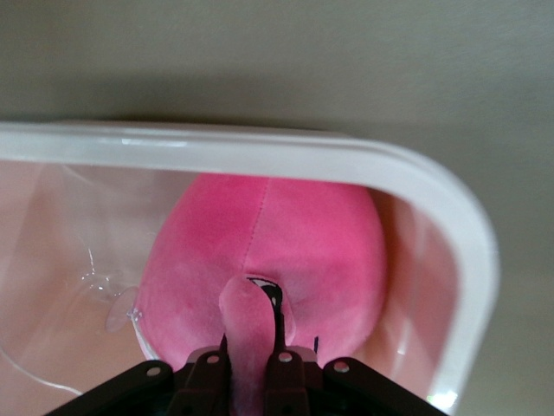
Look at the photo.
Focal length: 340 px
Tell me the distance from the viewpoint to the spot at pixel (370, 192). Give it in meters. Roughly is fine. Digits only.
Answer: 0.22
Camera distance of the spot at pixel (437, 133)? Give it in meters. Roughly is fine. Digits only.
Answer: 0.24
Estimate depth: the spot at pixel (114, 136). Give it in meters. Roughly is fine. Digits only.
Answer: 0.13
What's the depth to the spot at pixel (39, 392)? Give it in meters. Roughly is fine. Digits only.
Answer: 0.28
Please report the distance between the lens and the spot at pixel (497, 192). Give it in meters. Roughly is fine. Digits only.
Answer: 0.25
